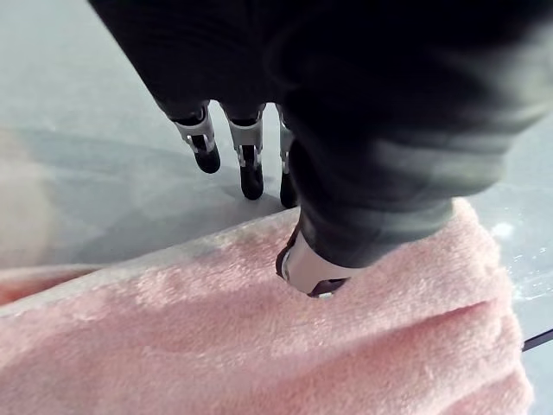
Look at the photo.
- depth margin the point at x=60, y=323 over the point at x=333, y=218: 7.1 centimeters
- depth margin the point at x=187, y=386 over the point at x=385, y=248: 6.1 centimeters
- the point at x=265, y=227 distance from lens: 14.8 centimeters
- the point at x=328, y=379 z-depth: 13.2 centimeters
